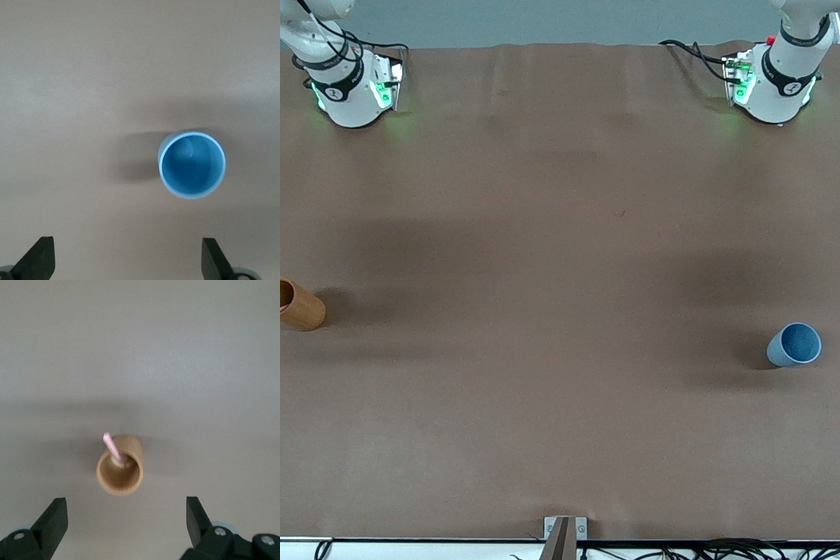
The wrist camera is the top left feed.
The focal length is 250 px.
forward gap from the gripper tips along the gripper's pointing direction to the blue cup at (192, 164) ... 22 centimeters
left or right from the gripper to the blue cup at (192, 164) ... right
